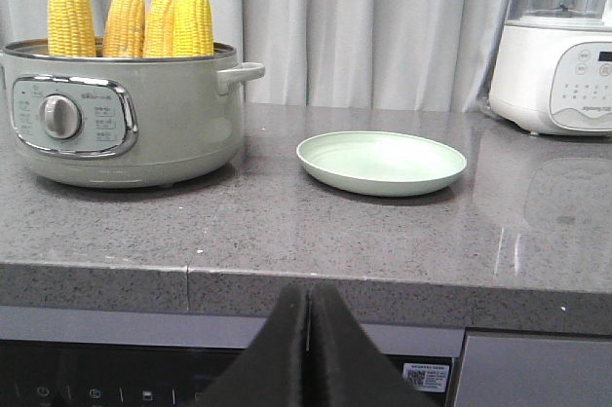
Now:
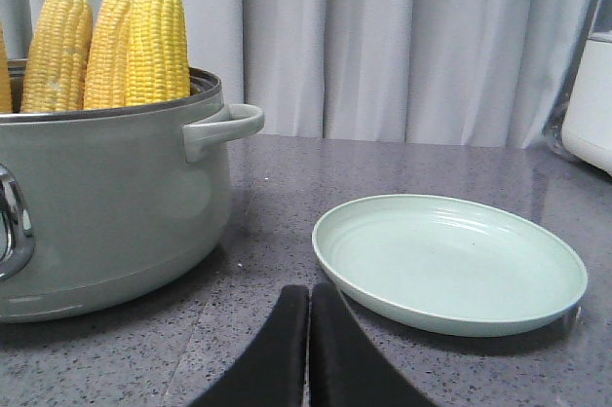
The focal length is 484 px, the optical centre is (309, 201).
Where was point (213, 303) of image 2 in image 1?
[235, 185]
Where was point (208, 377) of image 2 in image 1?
[237, 212]
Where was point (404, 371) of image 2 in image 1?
[349, 210]
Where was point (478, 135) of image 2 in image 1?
[427, 103]
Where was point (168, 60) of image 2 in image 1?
[201, 35]
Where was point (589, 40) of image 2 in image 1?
[505, 25]
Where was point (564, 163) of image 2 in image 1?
[492, 121]
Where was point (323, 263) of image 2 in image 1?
[304, 162]
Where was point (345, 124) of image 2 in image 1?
[324, 94]
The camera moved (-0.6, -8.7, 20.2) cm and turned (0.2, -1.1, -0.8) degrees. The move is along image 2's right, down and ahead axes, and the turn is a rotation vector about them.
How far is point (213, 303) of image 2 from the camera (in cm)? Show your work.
Match in image 1: (235, 185)
Lens distortion: small
Without the rotation = (235, 185) rotated by (-0.2, 1.1, 0.8) degrees = (245, 186)
Shift in y = 186 - 303 = -117 px
Pixels from centre = 186 - 201 = -15 px
Depth = (focal length × move down - pixels from centre × move ahead) / shift = (484 × (-8.7) - (-15) × 20.2) / (-117) = (-4210.8 - (-303)) / (-117) = -3907.8 / (-117) = 33.4 cm
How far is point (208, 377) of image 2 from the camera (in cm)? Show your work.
Match in image 1: (237, 212)
Lens distortion: small
Without the rotation = (237, 212) rotated by (-0.2, 1.1, 0.8) degrees = (246, 213)
Shift in y = 213 - 377 = -164 px
Pixels from centre = 213 - 201 = 12 px
Depth = (focal length × move down - pixels from centre × move ahead) / shift = (484 × (-8.7) - 12 × 20.2) / (-164) = (-4210.8 - 242.4) / (-164) = -4453.2 / (-164) = 27.2 cm
